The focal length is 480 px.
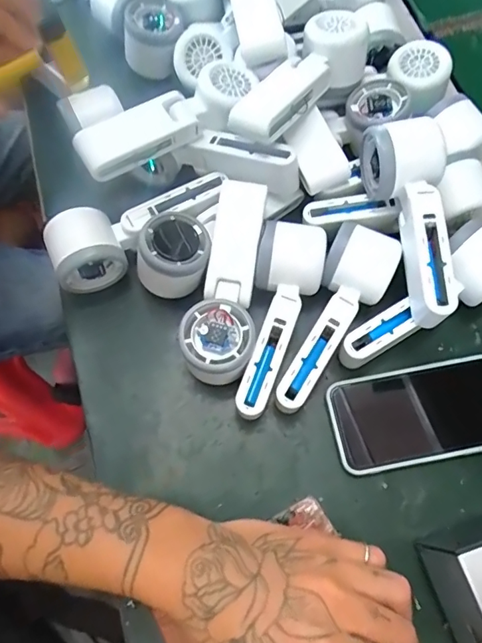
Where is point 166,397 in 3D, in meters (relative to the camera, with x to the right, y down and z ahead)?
(-0.063, 0.065, 0.413)

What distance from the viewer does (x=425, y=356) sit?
1.367 ft

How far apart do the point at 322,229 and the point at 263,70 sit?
16.0cm

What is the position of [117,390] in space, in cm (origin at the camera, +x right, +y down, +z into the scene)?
(-10.7, 6.0, 42.0)

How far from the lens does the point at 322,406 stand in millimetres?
400

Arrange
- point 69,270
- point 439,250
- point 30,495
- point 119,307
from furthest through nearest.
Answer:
point 119,307 > point 69,270 > point 439,250 > point 30,495

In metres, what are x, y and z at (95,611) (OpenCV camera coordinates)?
(-0.139, 0.277, 0.463)

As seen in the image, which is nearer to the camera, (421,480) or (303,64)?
(421,480)

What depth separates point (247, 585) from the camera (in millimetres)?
270

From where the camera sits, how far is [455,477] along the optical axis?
37.9 cm

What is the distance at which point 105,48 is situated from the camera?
0.511m

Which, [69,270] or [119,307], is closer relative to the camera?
[69,270]

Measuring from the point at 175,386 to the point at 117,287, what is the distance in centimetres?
10.6

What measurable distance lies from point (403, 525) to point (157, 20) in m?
0.530

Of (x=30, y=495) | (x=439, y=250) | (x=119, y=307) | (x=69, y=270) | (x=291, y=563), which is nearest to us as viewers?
(x=291, y=563)

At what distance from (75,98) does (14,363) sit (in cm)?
57.3

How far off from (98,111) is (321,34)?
212mm

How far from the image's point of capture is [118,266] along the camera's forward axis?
42.1cm

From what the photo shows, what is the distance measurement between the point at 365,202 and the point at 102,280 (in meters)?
0.243

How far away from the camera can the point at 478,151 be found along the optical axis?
1.426ft

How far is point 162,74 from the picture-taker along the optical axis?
0.537 meters

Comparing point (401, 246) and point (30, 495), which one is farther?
point (401, 246)

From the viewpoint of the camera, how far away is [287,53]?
430 mm
